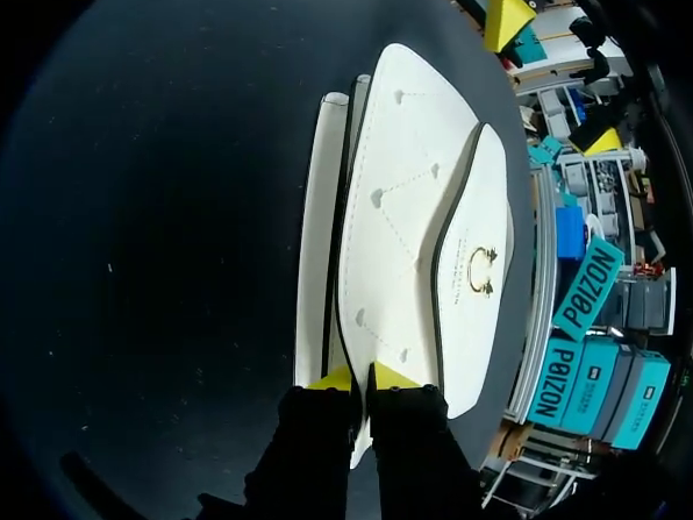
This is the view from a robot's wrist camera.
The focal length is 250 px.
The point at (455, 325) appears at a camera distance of 4.6 in.
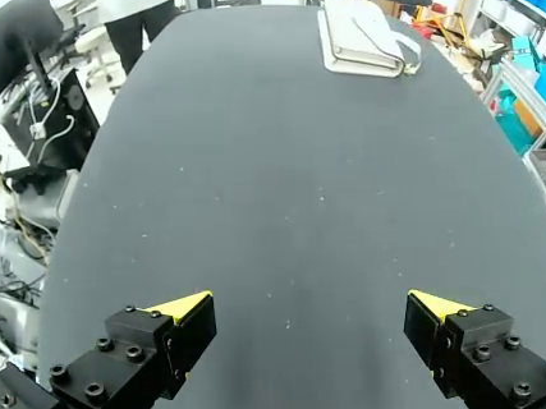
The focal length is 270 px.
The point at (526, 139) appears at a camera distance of 48.6 in.
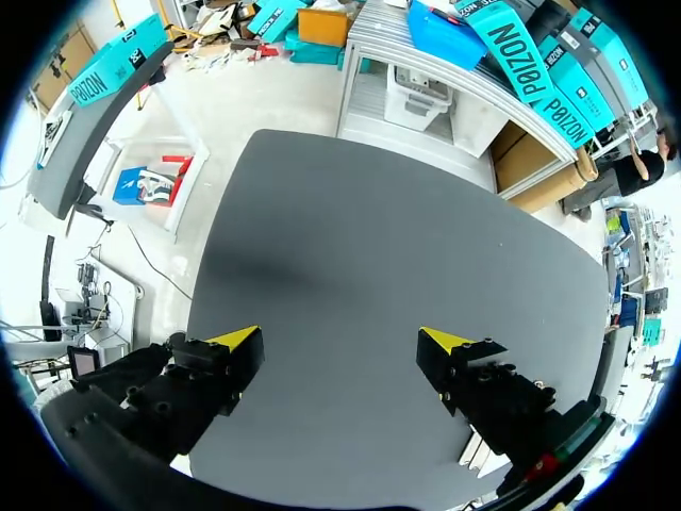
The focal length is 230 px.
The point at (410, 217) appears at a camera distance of 11.2 in.
